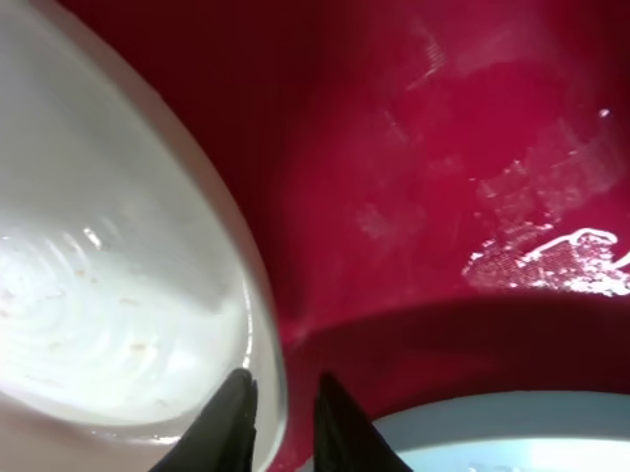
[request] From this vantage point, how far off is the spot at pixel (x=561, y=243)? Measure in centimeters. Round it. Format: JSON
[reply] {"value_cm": 8}
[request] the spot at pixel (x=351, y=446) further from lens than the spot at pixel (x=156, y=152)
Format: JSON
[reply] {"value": false}
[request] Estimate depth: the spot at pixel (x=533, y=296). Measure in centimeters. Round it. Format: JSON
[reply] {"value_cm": 9}
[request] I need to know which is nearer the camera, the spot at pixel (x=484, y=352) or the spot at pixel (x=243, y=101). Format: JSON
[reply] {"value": "spot at pixel (x=243, y=101)"}
